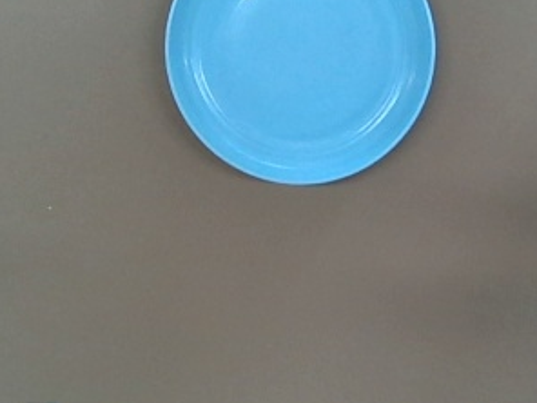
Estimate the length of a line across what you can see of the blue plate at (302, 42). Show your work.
Physical size ≈ 20.0 cm
Edges: (165, 49), (434, 49)
Size in pixels = 434 - 165 = 269 px
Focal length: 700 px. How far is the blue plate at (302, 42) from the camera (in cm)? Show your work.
Depth = focal length · physical size / size in pixels = 700 · 20.0 / 269 = 52.0 cm
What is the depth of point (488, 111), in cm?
55.2
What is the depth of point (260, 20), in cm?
52.9
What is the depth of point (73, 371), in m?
0.59
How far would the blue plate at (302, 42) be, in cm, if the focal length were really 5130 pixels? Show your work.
Depth = focal length · physical size / size in pixels = 5130 · 20.0 / 269 = 381.4 cm
